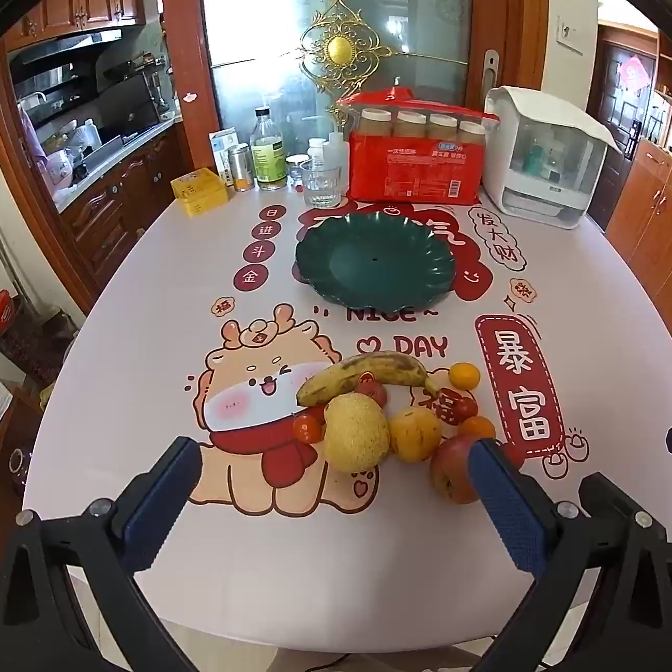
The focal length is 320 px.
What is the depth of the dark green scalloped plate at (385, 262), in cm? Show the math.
Physical span ≈ 23.8 cm
Edges: (295, 251), (454, 271)
Apparent span = √((454 - 295)² + (271 - 251)²) = 160 px
Depth = focal length × physical span / apparent span = 320 × 23.8 / 160 = 47.6 cm
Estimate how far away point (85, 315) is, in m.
1.116
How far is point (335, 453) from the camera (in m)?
0.259
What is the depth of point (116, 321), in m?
0.434
